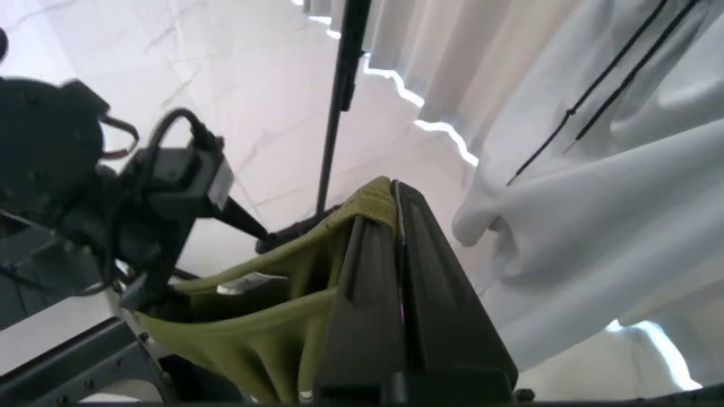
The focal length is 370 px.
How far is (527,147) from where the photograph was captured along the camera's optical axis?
0.452m

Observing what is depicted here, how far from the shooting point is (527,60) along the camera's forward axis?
43.74 inches

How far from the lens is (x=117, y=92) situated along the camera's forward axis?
129.1 cm

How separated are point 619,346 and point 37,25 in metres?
2.332

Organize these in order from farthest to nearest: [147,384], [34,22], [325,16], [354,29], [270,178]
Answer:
[325,16]
[34,22]
[270,178]
[354,29]
[147,384]

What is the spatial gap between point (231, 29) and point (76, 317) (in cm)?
156.1

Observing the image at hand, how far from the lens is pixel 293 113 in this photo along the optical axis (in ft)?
4.638

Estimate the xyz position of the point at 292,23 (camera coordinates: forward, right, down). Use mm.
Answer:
(1778, -330, -868)

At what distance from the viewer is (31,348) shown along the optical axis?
0.381 meters

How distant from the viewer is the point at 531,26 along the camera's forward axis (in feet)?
3.488

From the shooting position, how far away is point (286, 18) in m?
1.796

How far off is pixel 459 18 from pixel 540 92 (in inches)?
34.34

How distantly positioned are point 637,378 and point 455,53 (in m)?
1.143

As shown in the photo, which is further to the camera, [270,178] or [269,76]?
[269,76]

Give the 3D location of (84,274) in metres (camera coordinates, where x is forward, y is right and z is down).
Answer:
(0.432, -0.330, 0.088)

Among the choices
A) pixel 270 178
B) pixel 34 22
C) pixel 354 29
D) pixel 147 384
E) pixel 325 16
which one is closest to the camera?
pixel 147 384

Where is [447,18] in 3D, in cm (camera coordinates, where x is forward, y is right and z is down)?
(126.0, 30.1, -63.1)

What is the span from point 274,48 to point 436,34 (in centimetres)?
72.2

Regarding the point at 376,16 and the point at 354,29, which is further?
the point at 376,16

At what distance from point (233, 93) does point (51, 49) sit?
2.227ft

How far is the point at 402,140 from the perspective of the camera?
4.698 ft

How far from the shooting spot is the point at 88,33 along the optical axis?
1433 millimetres

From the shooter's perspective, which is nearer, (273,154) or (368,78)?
(273,154)
